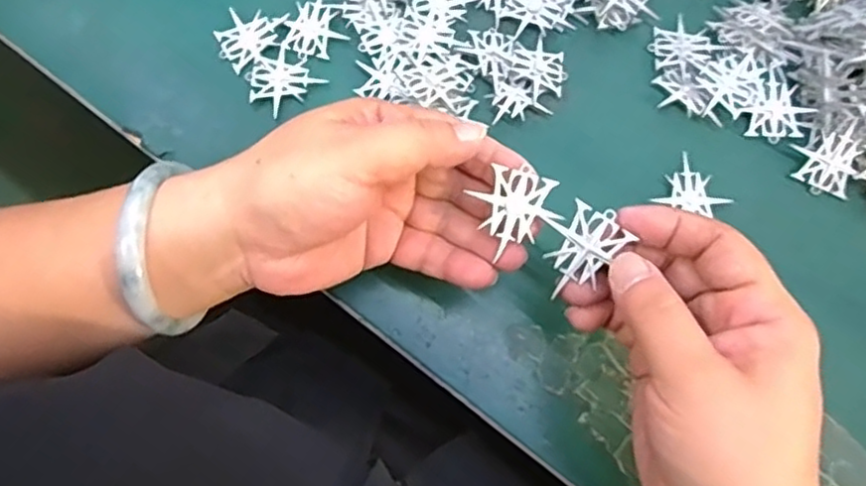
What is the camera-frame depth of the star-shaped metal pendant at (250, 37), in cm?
35.3
